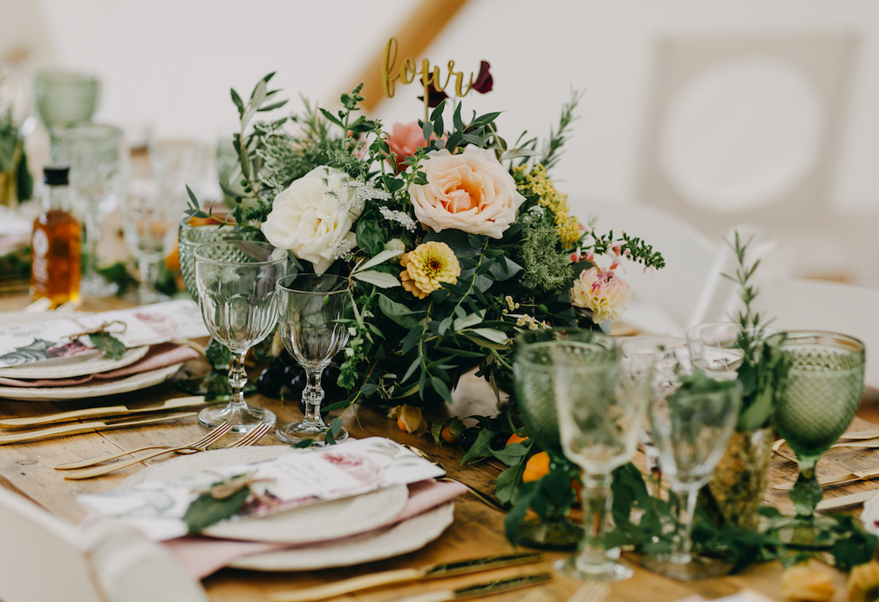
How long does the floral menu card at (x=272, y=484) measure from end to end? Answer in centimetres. ~24.8 centimetres
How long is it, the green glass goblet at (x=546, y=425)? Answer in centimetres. ~14.7 centimetres
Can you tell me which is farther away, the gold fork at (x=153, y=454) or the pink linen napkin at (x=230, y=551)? The gold fork
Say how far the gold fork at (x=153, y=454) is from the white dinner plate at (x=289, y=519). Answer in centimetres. ~18.0 centimetres
